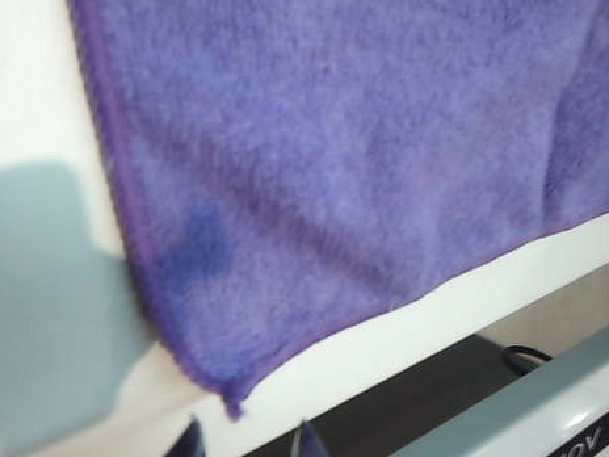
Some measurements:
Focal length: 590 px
Of the two, pixel (453,382) and pixel (79,332), which is closest to the camera? Reply in plain English.
Measured from the camera, the closer of pixel (453,382) and pixel (79,332) is pixel (79,332).
Work out which of pixel (387,284) and pixel (95,223) is closer to the camera. Reply in plain English.
Looking at pixel (387,284) and pixel (95,223), the camera sits closer to pixel (95,223).
Who's farther from the camera here, pixel (269,38) or pixel (428,342)? Reply in plain English.
In terms of distance to the camera, between pixel (269,38) and pixel (428,342) the larger belongs to pixel (428,342).
